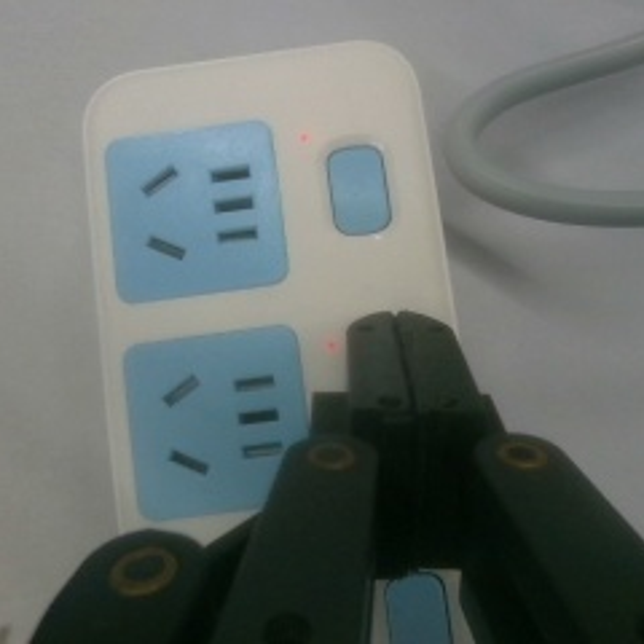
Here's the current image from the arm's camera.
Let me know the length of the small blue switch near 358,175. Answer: A ruler laid along the small blue switch near 358,175 would read about 1.8 centimeters.
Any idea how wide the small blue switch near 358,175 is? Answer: Side to side, the width of the small blue switch near 358,175 is about 1.1 centimeters.
